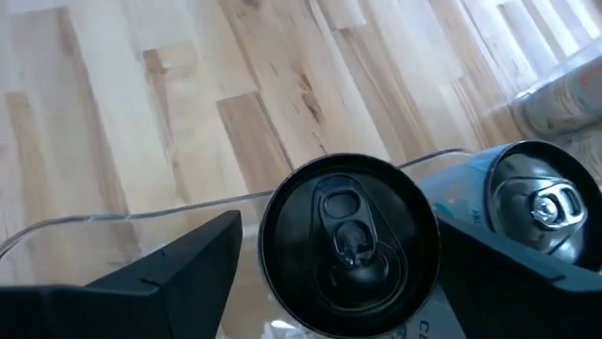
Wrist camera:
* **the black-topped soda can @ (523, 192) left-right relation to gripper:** right
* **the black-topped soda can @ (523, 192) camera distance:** 11.2 cm
